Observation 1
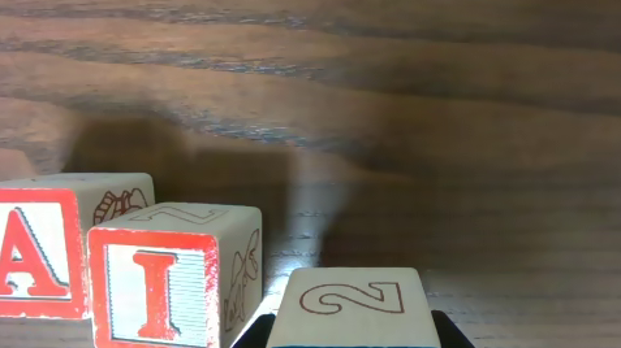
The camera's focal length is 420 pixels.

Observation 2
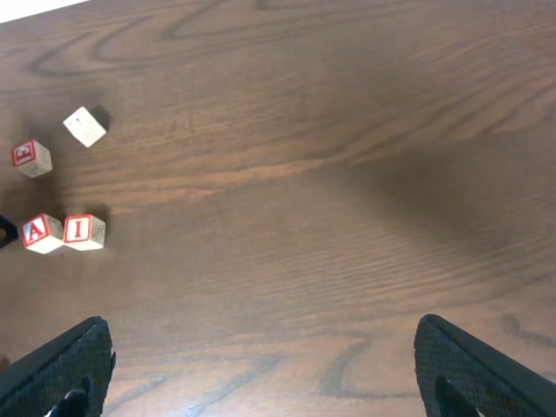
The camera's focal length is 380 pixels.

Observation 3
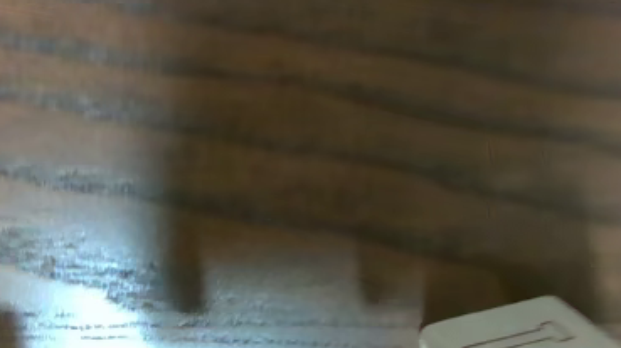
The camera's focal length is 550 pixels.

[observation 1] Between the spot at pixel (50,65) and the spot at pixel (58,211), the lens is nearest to the spot at pixel (58,211).
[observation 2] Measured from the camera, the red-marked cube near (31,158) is 17 in away.
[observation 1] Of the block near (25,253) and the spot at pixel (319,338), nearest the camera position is the spot at pixel (319,338).
